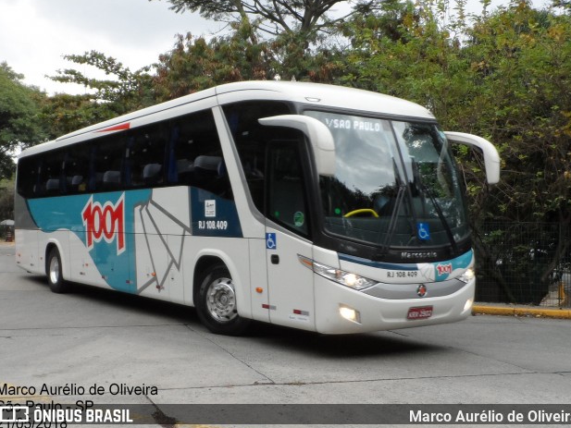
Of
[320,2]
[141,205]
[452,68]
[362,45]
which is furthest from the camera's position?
[320,2]

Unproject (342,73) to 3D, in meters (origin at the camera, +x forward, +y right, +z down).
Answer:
(24.54, 1.90, -4.65)

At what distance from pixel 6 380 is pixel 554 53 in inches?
430

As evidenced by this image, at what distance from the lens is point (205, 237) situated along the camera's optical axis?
10256 mm

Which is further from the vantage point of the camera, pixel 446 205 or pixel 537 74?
pixel 537 74

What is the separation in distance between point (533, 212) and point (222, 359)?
10.0 meters

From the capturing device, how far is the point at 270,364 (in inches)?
321

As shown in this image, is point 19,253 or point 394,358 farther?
point 19,253

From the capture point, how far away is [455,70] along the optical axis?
48.0 ft

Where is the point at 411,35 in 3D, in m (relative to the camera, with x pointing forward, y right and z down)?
(15.48, 2.62, -3.72)

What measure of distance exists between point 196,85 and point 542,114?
38.2ft

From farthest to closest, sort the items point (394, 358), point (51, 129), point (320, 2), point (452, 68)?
point (51, 129), point (320, 2), point (452, 68), point (394, 358)

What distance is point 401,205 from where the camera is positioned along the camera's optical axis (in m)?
8.56

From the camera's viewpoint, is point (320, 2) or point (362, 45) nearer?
point (362, 45)

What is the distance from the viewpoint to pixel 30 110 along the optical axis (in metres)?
48.3

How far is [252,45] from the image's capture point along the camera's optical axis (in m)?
23.8

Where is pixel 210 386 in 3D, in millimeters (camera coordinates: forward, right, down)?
(7028, -708, 1633)

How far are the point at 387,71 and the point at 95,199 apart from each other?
6.54 meters

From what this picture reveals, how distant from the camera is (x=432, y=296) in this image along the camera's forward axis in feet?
28.6

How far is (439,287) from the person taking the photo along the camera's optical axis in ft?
28.8

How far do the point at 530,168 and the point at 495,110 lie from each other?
1.87 meters

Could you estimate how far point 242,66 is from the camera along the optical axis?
78.1 feet

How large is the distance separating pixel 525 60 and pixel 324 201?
7.15 m
